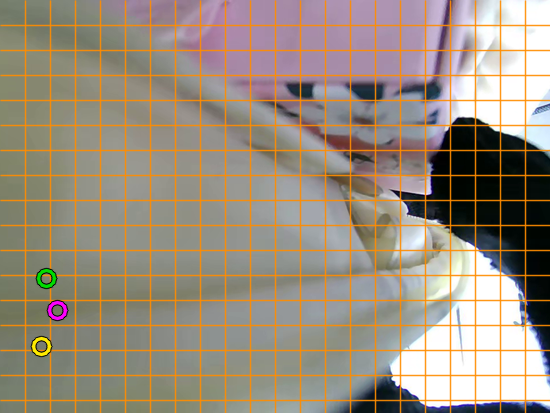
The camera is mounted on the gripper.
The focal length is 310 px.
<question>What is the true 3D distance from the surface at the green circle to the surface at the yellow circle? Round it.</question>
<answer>1cm.</answer>
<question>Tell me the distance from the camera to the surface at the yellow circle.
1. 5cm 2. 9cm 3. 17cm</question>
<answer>1. 5cm</answer>
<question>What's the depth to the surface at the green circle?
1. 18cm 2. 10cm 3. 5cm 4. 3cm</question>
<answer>3. 5cm</answer>
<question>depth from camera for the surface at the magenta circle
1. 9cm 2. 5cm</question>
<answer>2. 5cm</answer>
